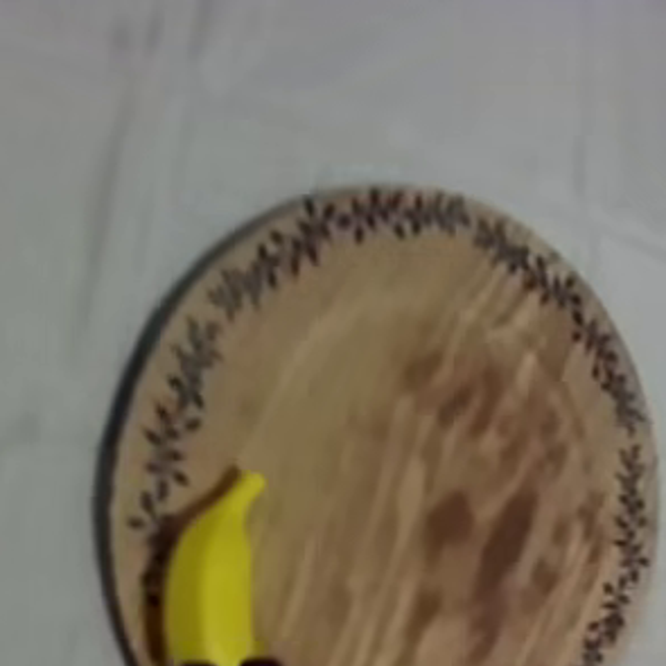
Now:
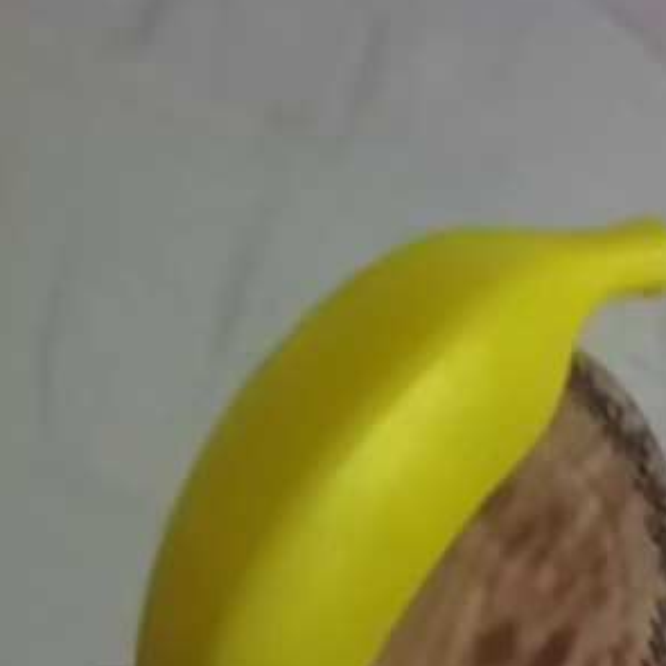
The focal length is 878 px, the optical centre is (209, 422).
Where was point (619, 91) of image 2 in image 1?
out of view
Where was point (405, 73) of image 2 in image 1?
out of view
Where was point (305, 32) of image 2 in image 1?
out of view
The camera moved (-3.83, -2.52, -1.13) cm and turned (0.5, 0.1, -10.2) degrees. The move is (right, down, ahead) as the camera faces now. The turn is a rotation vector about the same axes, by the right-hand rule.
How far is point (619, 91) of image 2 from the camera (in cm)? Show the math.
In image 1: out of view, so can't triangulate
Depth by eye ≈ 44.3 cm
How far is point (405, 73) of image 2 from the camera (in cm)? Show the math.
In image 1: out of view, so can't triangulate
Depth by eye ≈ 39.1 cm
